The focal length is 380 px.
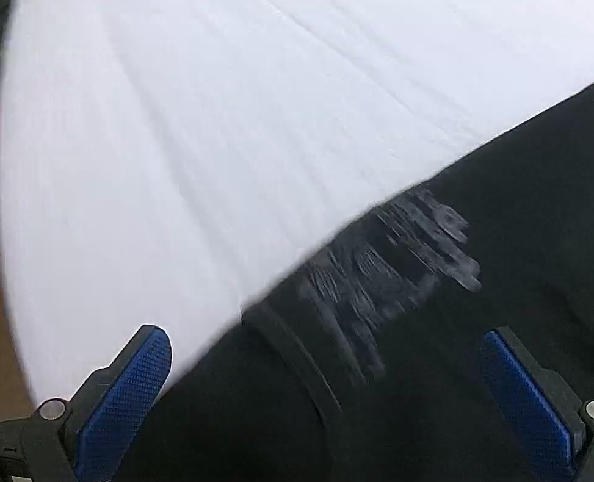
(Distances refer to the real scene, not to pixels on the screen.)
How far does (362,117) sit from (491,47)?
192 millimetres

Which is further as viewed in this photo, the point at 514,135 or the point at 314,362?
the point at 514,135

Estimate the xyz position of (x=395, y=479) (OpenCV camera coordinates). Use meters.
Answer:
(0.044, 0.115, 0.149)

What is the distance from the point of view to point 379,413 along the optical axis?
0.160 meters

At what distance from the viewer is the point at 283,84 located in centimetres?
27.0

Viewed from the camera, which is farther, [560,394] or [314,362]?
[314,362]

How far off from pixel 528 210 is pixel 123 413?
243 millimetres

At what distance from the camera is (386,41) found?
0.985 ft

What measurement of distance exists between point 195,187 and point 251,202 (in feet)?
0.124

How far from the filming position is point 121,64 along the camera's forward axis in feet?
0.909

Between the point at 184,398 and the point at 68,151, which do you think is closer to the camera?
the point at 184,398

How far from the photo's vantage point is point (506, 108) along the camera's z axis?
0.877 feet

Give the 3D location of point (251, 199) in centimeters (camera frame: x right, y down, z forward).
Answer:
(-2.7, -2.5, 22.6)

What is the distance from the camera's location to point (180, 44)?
0.291 metres

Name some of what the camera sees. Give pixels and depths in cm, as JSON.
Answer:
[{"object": "white bed", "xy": [226, 85], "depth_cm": 26.8}]

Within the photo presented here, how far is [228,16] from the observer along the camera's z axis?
31.2 cm

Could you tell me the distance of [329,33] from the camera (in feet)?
0.992

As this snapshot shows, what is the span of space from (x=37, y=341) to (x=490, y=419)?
259 mm
